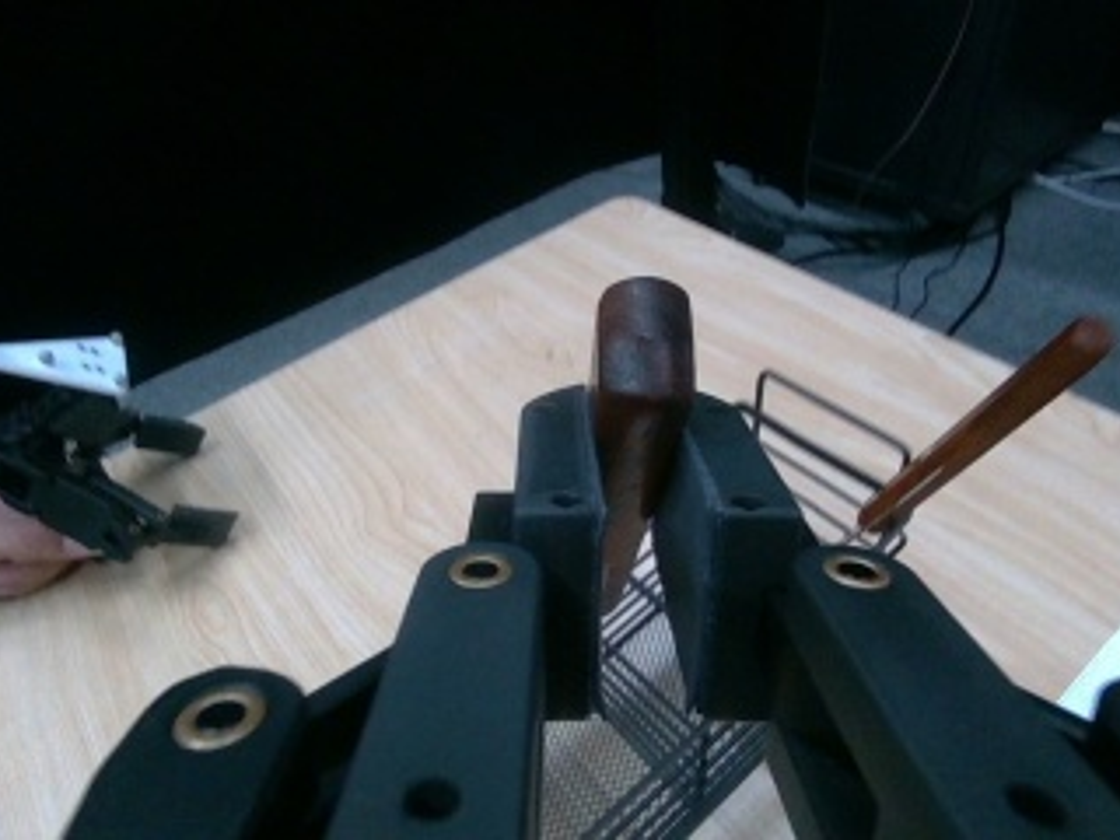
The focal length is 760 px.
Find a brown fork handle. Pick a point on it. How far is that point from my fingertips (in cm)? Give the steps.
Where the fingertips would meet: at (608, 463), depth ≈ 11.2 cm
Brown fork handle: at (1062, 362), depth ≈ 19.8 cm
Forward = object depth - fingertip depth = 19.8 - 11.2 = 8.6 cm
Right of the fingertips ≈ 12.6 cm
Down from the fingertips ≈ -2.1 cm
Straight-line distance = √(forward² + right² + down²) = √(8.6² + 12.6² + (-2.1)²) = 15.4 cm
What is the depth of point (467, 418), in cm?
52.2
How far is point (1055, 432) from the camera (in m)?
0.443
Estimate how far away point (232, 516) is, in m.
0.460
